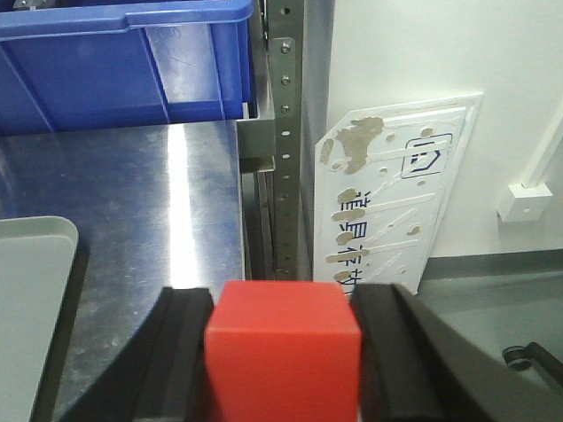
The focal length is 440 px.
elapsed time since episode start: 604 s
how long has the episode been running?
604 s
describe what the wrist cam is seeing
A dark gripper holds a red block in front of a metal shelf with a blue bin and a grey tray, next to a perforated steel post and a worn white panel leaning on a white surface.
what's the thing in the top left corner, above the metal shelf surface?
a blue plastic bin
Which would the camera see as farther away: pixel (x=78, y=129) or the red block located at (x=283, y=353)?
pixel (x=78, y=129)
